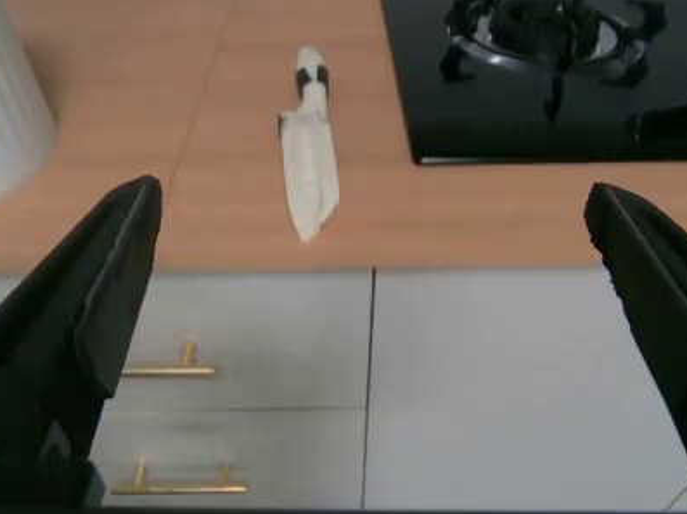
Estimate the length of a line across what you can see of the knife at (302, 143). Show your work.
Real size: about 4.2 cm
Edges: (282, 146), (332, 141)
Apparent size = sqrt((332 - 282)^2 + (146 - 141)^2) = 50 px
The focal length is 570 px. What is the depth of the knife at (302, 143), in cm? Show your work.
Distance from the camera = focal length * real size / apparent size = 570 * 4.2 / 50 = 47.9 cm
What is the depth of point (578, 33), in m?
0.633
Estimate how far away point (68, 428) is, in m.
0.084
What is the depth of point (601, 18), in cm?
67.4
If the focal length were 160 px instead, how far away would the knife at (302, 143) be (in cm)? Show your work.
Distance from the camera = focal length * real size / apparent size = 160 * 4.2 / 50 = 13.4 cm
